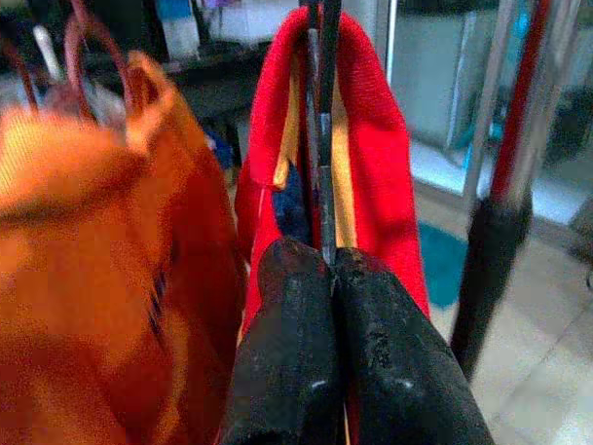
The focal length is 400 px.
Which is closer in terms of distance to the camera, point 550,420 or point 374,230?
point 374,230

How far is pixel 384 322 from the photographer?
65 mm

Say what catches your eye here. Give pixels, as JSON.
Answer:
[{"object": "thin dark hanger", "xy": [323, 137]}]

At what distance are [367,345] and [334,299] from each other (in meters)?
0.018

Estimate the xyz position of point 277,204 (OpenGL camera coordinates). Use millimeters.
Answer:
(-7, 6, -134)

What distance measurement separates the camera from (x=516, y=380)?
34.46 inches

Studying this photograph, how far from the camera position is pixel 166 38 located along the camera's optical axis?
105.4cm

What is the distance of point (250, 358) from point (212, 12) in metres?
1.316

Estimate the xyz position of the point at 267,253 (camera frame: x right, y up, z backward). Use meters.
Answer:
(-0.007, -0.007, -0.091)

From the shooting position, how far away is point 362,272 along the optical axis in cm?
7.8

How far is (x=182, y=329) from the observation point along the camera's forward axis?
0.931ft

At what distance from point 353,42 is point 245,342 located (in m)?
0.105

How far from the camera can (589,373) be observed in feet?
2.812

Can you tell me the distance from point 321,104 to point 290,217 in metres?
0.042

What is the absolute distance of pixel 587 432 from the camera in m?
0.779

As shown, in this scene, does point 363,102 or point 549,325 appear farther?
point 549,325

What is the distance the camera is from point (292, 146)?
0.135m

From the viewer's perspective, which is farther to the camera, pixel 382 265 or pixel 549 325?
pixel 549 325
